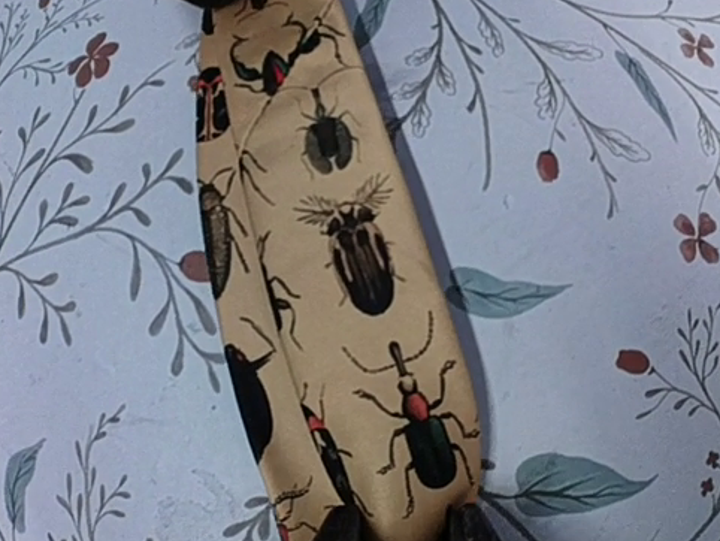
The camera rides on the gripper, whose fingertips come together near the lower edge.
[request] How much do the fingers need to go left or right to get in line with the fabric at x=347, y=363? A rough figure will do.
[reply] Left by 11 millimetres
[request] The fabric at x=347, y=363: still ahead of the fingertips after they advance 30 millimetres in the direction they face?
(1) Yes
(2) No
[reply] 2
